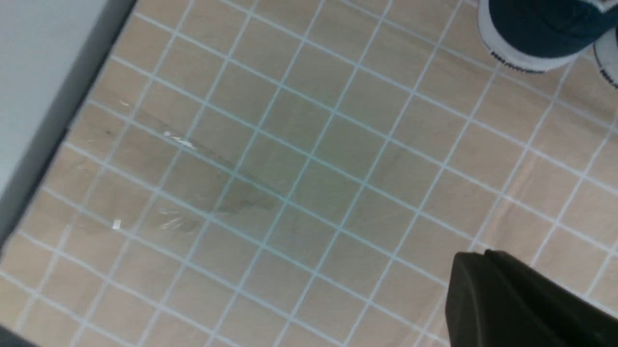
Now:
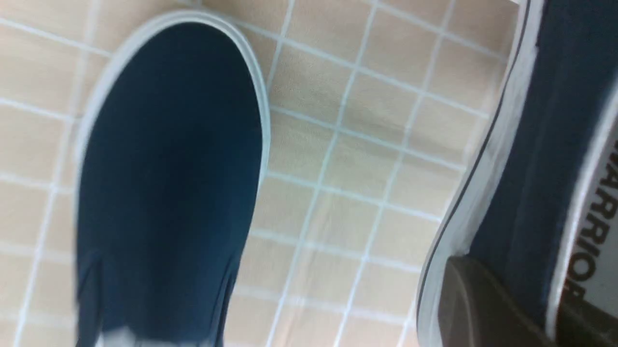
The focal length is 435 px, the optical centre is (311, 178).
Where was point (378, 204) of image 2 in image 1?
[579, 175]
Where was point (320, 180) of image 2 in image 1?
[529, 142]
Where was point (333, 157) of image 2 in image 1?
[545, 125]
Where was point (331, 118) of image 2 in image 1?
[549, 92]
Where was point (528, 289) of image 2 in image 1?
on the gripper
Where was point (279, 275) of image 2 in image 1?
[477, 217]
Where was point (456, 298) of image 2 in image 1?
on the gripper
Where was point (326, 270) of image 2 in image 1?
[520, 223]
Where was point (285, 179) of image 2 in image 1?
[499, 136]
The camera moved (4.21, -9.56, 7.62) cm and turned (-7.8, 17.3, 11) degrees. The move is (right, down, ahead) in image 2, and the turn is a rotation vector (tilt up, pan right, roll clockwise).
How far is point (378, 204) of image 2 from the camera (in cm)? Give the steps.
In image 1: (579, 175)
Lens distortion: small
With the camera's turn undone = (579, 175) rotated by (7.8, -17.3, -11) degrees = (415, 85)
Shift in y = 85 - 204 = -119 px
Pixels from centre = 85 - 178 = -93 px
Depth = (focal length * move down - pixels from centre * move ahead) / shift = (435 * (-9.56) - (-93) * 7.62) / (-119) = (-4158.6 - (-708.66)) / (-119) = -3449.94 / (-119) = 29.0 cm
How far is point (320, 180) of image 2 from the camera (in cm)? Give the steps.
In image 1: (529, 142)
Lens distortion: small
With the camera's turn undone = (529, 142) rotated by (7.8, -17.3, -11) degrees = (371, 61)
Shift in y = 61 - 180 = -119 px
Pixels from centre = 61 - 178 = -117 px
Depth = (focal length * move down - pixels from centre * move ahead) / shift = (435 * (-9.56) - (-117) * 7.62) / (-119) = (-4158.6 - (-891.54)) / (-119) = -3267.06 / (-119) = 27.5 cm
